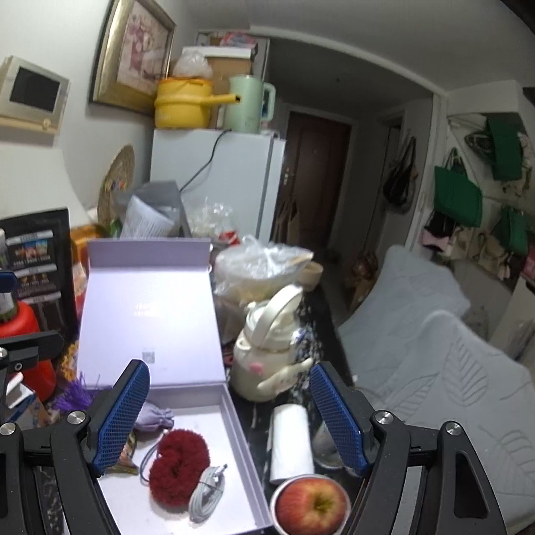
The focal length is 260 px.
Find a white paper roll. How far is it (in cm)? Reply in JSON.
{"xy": [291, 450], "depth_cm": 30.8}
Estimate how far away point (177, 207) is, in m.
0.565
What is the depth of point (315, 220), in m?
3.649
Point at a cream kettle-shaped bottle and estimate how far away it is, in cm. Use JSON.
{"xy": [265, 369], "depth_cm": 35.9}
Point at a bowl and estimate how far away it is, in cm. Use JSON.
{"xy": [282, 486], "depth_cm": 23.8}
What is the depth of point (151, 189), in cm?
54.5
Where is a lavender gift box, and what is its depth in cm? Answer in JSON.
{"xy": [149, 307], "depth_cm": 41.7}
